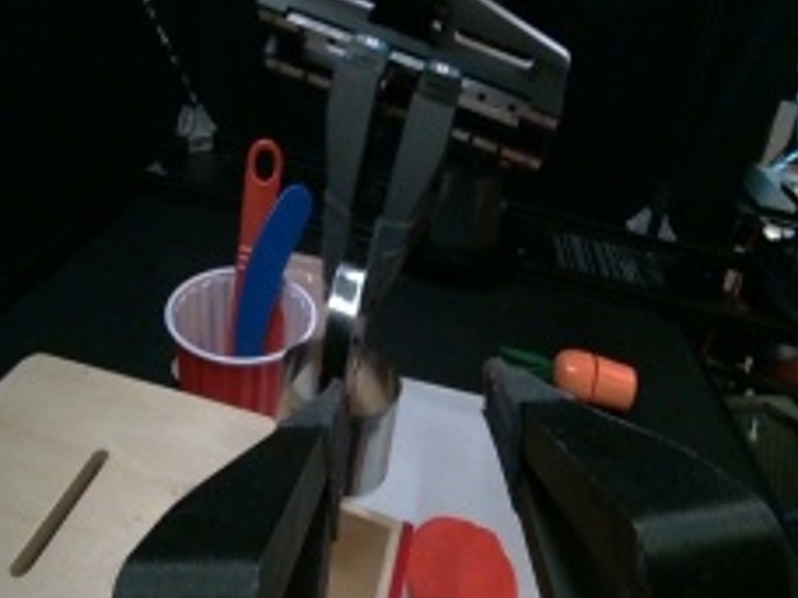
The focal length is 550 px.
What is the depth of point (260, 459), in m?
0.100
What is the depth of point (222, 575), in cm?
7.2
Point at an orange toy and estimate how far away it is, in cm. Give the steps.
Location: (589, 375)
Endpoints: (555, 367), (636, 390)
Size in pixels = √((636 - 555)² + (390 - 367)²) = 84 px
Physical size ≈ 7.9 cm
Depth = focal length × physical size / size in pixels = 550 × 7.9 / 84 = 51.7 cm
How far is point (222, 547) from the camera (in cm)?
7.6
